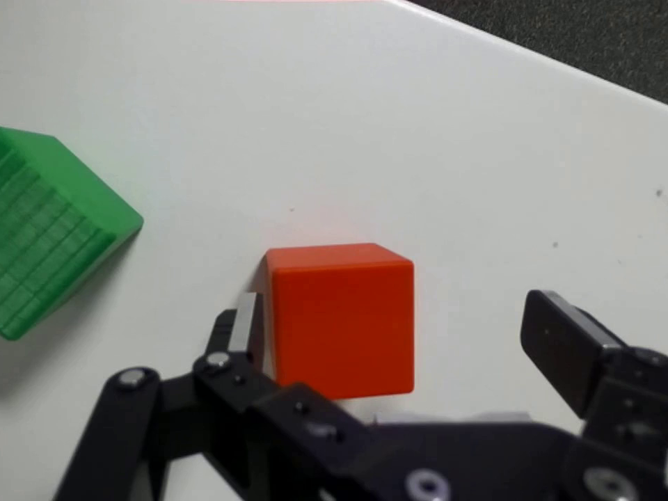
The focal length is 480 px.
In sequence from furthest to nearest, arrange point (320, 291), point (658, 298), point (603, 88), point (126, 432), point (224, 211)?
point (658, 298) → point (603, 88) → point (224, 211) → point (320, 291) → point (126, 432)

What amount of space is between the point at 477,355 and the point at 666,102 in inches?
51.63

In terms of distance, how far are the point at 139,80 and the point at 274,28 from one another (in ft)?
0.191

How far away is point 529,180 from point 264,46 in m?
0.131

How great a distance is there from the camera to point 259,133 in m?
0.197

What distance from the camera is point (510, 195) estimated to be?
223 mm

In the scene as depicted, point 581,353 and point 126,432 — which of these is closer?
point 126,432

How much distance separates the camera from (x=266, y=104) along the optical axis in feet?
0.643

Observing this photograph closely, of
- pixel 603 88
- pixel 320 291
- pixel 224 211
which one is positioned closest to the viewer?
pixel 320 291

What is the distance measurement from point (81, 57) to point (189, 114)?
4.6 cm

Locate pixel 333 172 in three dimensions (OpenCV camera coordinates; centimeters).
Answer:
(0.0, -3.4, 20.6)

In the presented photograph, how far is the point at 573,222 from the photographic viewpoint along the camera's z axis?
23.1cm

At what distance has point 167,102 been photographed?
0.188 metres

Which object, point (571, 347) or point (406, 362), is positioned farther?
point (406, 362)

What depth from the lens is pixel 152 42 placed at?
184 millimetres

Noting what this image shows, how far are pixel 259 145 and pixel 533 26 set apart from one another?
1158 millimetres

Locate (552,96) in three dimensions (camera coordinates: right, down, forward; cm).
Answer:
(9.6, -6.9, 22.0)

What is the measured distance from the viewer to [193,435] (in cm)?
10.9

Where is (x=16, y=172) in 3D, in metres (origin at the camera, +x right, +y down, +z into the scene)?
(-0.095, -0.023, 0.135)

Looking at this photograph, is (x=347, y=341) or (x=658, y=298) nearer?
(x=347, y=341)

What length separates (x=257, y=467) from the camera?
0.096m

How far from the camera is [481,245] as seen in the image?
224 mm
